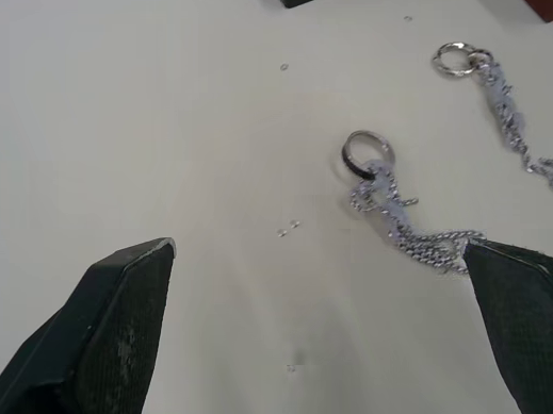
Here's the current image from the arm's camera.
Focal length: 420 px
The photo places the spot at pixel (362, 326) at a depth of 6 inches.
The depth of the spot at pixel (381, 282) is 6 inches.
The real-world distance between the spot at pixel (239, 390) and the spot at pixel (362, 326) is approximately 2 inches.
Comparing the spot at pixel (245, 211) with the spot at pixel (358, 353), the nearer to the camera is the spot at pixel (358, 353).
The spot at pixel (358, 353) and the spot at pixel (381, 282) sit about 1 inch from each other.
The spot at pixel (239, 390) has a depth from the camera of 5 inches.
